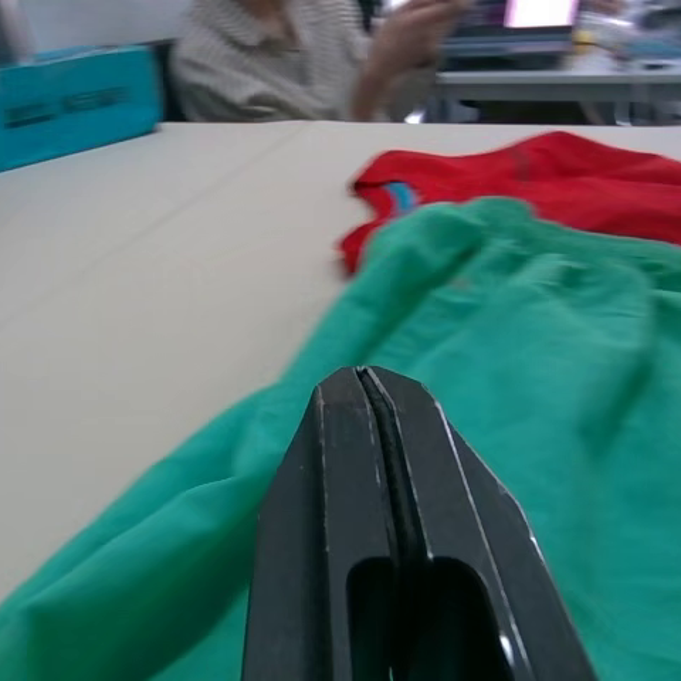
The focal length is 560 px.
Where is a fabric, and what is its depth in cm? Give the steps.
Position in the image: (234, 74)
Edges: (173, 61), (363, 61)
Span in the image = 363 - 173 = 190 px
True span ≈ 30.6 cm
Depth = focal length * true span / span in the image = 560 * 30.6 / 190 = 90.2 cm
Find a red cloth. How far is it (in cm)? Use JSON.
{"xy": [641, 190], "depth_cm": 31.3}
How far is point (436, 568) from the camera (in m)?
0.057
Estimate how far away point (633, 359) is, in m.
0.182
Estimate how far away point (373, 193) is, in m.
0.415
